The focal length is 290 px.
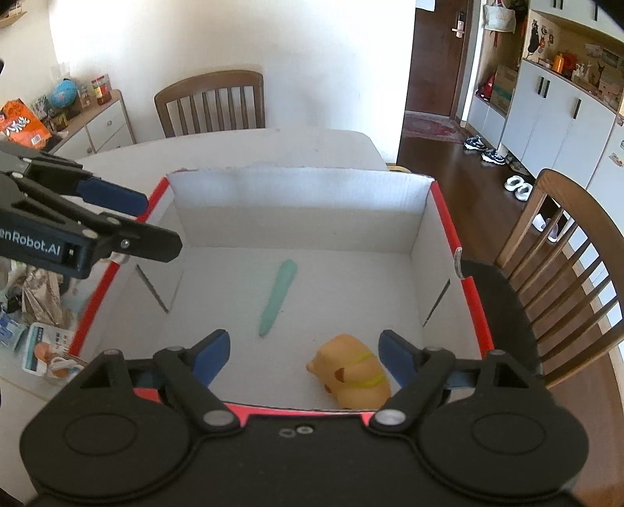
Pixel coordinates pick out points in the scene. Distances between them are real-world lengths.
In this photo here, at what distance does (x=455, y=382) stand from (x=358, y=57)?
4.102 ft

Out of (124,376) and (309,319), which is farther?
(309,319)

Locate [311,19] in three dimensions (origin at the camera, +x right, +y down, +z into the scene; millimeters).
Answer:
(24, -953, 821)

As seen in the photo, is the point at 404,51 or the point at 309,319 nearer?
the point at 309,319

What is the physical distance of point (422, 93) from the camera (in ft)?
7.835

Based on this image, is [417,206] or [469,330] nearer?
[469,330]

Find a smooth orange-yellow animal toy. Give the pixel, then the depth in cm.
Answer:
(353,370), 20.2 cm

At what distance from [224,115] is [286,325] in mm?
1133

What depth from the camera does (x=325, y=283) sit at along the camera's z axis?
31.5 cm

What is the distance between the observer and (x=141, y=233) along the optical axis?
13.1 cm

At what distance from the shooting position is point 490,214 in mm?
1573

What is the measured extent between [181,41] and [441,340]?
1.330 meters

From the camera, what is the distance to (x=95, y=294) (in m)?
0.183

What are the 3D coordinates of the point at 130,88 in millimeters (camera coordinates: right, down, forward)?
(-808, -824, 976)

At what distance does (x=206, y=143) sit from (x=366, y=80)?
33.23 inches

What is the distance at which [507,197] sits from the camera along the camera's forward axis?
66.75 inches

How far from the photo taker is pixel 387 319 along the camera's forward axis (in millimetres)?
283

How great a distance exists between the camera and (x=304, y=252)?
34.3 cm
